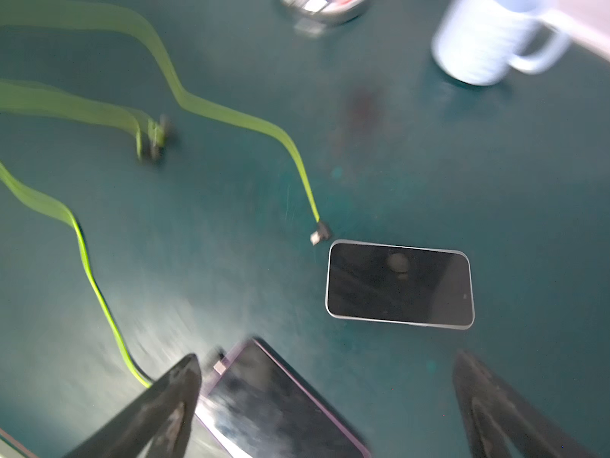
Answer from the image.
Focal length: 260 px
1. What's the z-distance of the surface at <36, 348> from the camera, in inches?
10.6 inches
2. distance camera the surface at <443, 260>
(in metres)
0.270 metres
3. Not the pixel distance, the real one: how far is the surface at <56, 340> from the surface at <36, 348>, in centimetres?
1.8 centimetres
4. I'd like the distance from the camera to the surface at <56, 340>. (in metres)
0.270 metres
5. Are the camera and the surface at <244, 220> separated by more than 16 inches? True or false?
false
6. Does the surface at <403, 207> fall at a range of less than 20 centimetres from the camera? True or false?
false
